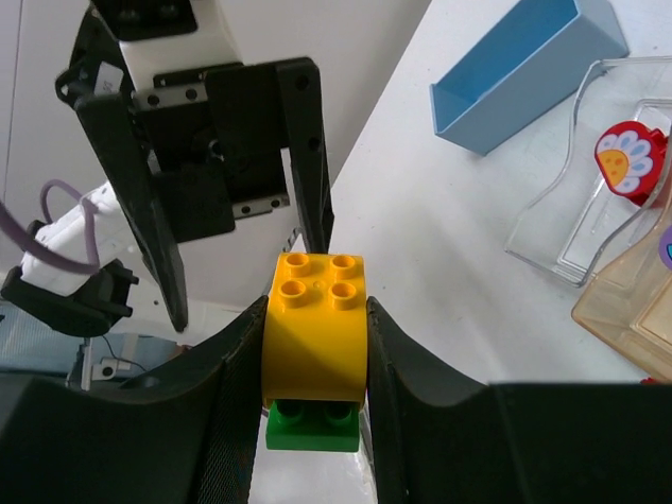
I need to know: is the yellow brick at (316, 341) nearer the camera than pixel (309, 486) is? yep
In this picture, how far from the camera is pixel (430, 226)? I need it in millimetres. 545 millimetres
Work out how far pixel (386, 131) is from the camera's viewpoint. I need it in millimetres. 708 millimetres
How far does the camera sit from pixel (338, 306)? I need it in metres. 0.128 metres
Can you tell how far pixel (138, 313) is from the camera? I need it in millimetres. 541 millimetres
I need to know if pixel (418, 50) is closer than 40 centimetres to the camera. nope
